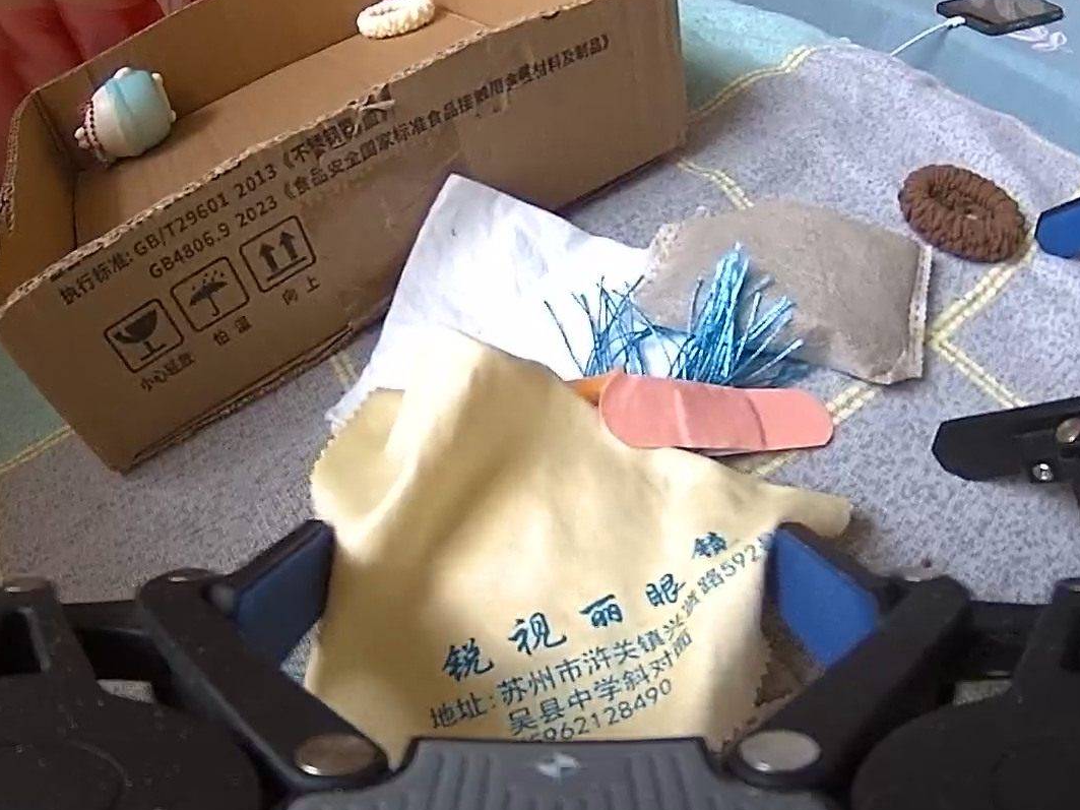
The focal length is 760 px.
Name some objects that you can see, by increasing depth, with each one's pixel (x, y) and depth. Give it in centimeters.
pink adhesive bandage: [642, 412], 18.3 cm
blue tinsel: [729, 337], 20.6 cm
gray fabric pouch: [858, 291], 20.7 cm
white tissue: [491, 266], 24.4 cm
brown hair tie: [956, 210], 24.7 cm
small blue white toy: [131, 113], 33.2 cm

